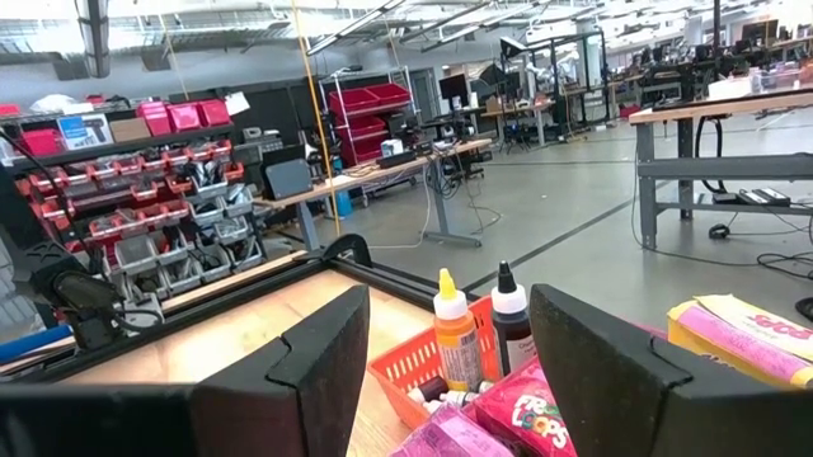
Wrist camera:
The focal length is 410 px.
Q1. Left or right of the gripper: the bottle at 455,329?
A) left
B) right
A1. B

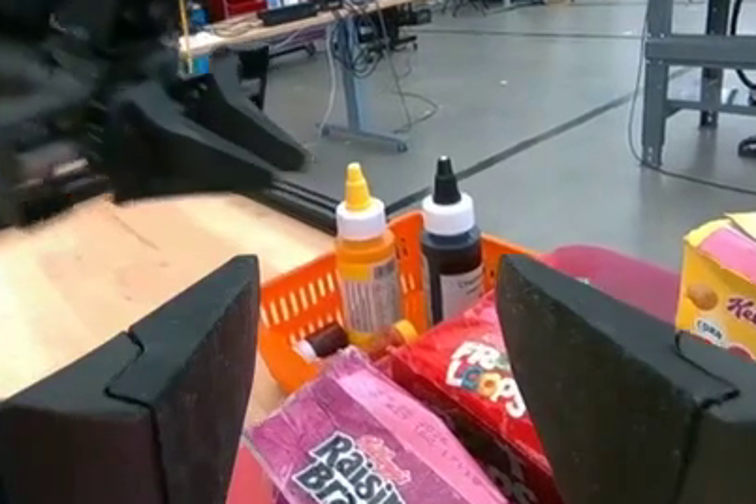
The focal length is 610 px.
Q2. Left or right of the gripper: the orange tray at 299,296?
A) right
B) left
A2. B

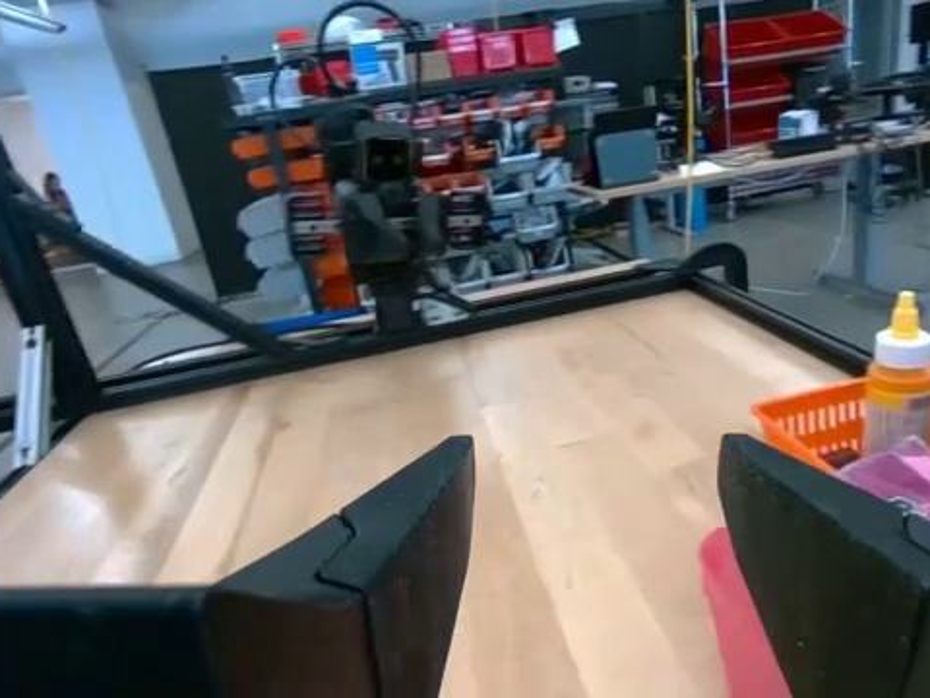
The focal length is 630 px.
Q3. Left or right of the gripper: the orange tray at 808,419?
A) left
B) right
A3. B

